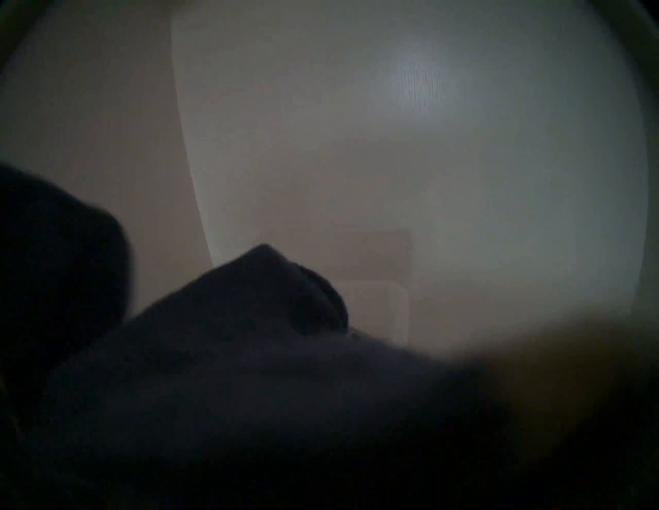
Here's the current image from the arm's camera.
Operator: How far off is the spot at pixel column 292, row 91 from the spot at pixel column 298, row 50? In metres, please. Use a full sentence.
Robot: The vector from the spot at pixel column 298, row 50 to the spot at pixel column 292, row 91 has a length of 0.077 m.
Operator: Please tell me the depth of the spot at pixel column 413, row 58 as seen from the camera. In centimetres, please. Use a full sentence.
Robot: From the lens, the spot at pixel column 413, row 58 is about 37.2 cm away.
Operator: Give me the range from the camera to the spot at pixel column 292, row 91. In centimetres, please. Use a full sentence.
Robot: From the viewpoint of this photo, the spot at pixel column 292, row 91 is 45.1 cm away.
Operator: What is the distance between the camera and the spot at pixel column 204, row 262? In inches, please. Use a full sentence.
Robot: The range from the camera to the spot at pixel column 204, row 262 is 24.1 in.
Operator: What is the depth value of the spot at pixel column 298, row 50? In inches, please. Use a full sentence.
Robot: Seen from the camera, the spot at pixel column 298, row 50 lies at a depth of 16.7 in.
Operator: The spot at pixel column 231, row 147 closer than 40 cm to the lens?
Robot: nope
